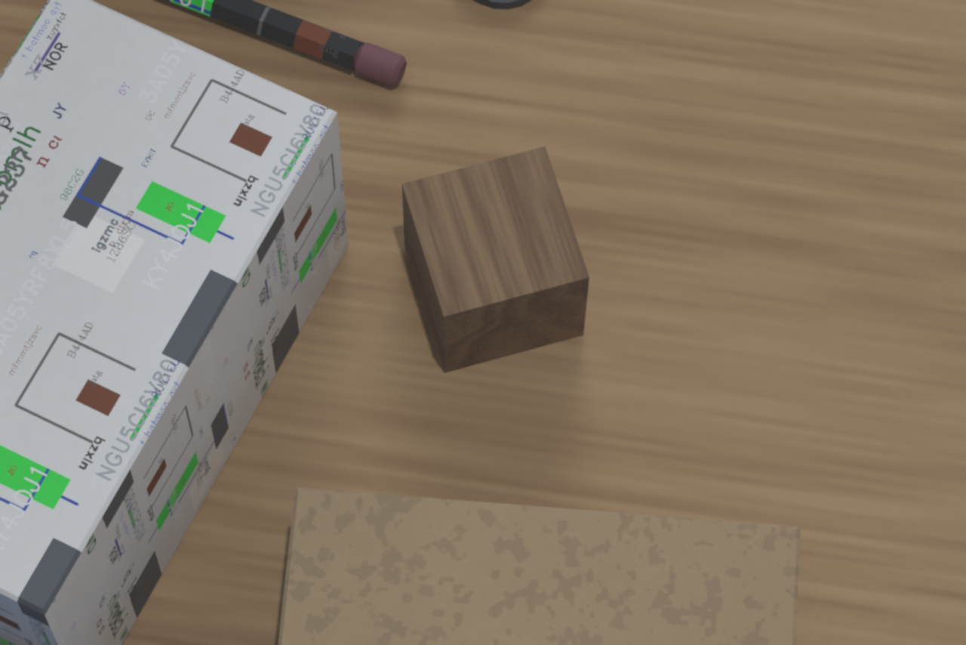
Question: What's the as-the-crow-flies distance from the cube near column 495, row 259 to pixel column 4, row 282, in mm? Answer in a sentence.
Answer: The actual distance between the cube near column 495, row 259 and pixel column 4, row 282 is close to 110 mm.

Question: Could you estimate how far the cube near column 495, row 259 is from the camera, in mm? Answer in a sentence.
Answer: From the lens, the cube near column 495, row 259 is about 646 mm away.

Question: Which one is closer to the lens, pixel column 4, row 282 or pixel column 951, row 68, in this image? Answer in a sentence.
Answer: Between pixel column 951, row 68 and pixel column 4, row 282, the nearer to the camera turns out to be pixel column 4, row 282.

Question: What's the camera depth reading for pixel column 818, row 440, in mm? Answer in a sentence.
Answer: As far as I can tell, pixel column 818, row 440 is 666 mm from the camera.

Question: What depth does the camera see pixel column 76, row 491 at, in mm? Answer in a sentence.
Answer: Along the camera's viewing axis, pixel column 76, row 491 is 586 mm out.

